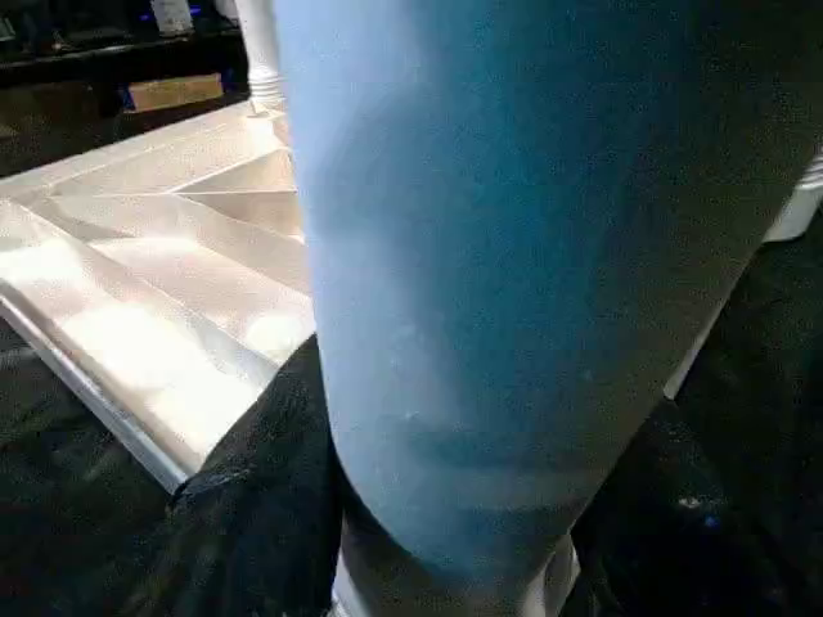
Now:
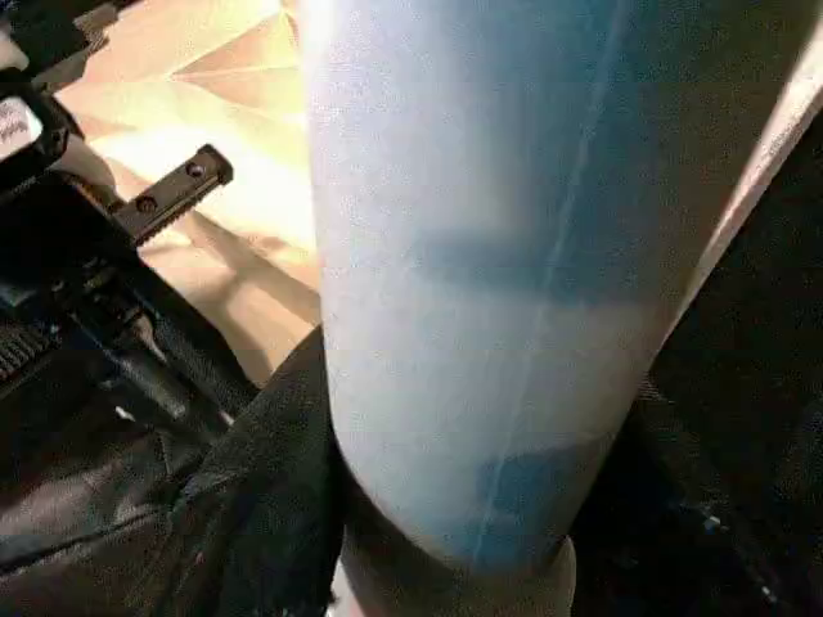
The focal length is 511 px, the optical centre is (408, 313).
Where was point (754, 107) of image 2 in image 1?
on the gripper
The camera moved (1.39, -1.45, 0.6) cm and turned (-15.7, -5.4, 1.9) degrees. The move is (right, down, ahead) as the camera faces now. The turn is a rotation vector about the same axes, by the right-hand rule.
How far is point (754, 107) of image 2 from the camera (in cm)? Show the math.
Same point in image 1: it moves with the camera, so can't triangulate
Estimated depth ≈ 4.3 cm
